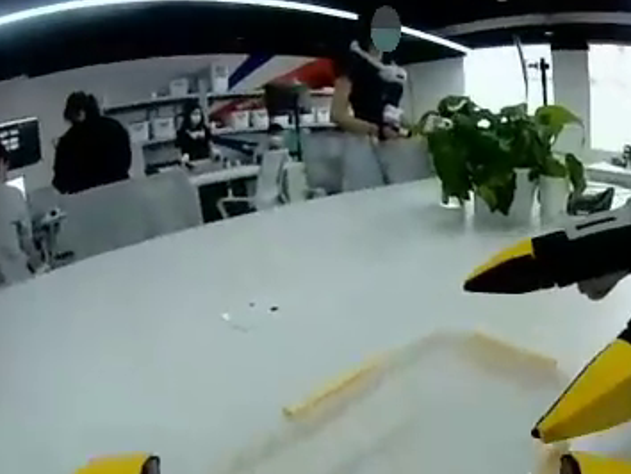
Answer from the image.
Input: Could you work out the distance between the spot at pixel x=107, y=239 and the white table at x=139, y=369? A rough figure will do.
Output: 98 cm
